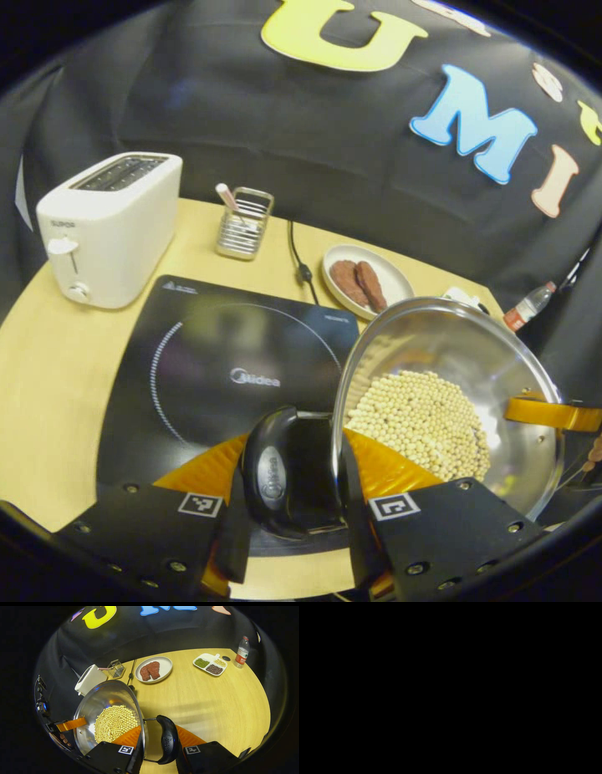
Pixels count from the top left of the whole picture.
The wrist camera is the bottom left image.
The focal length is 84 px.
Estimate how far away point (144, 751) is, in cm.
7.4
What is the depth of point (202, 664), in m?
0.362
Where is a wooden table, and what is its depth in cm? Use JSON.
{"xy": [213, 703], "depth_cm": 25.1}
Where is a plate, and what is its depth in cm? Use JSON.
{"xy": [165, 664], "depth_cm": 44.8}
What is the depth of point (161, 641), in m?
0.482
